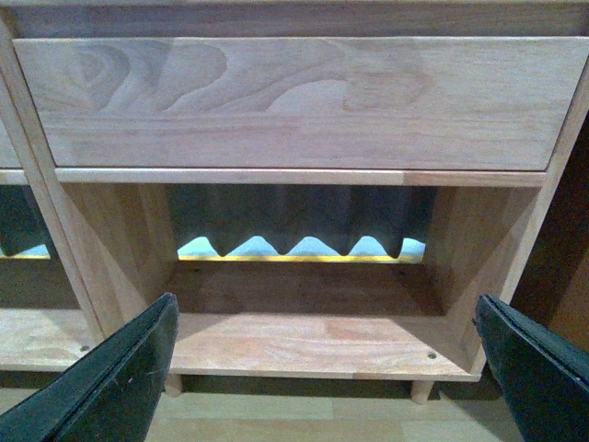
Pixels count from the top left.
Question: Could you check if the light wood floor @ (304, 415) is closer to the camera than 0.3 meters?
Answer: No

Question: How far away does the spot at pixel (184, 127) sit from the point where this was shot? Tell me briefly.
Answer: Close to 0.382 meters.

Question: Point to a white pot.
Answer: I don't see the white pot anywhere in the frame.

